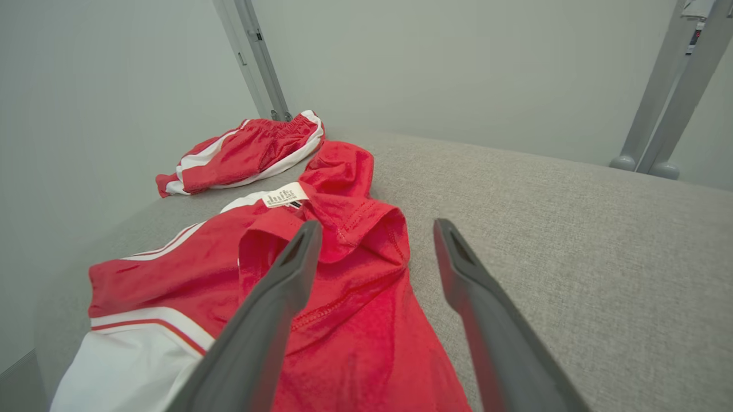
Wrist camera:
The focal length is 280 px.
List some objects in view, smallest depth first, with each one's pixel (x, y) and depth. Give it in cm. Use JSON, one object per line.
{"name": "red and white jacket", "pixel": [362, 339], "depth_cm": 17.3}
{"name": "red and white jacket", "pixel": [257, 149], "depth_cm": 37.6}

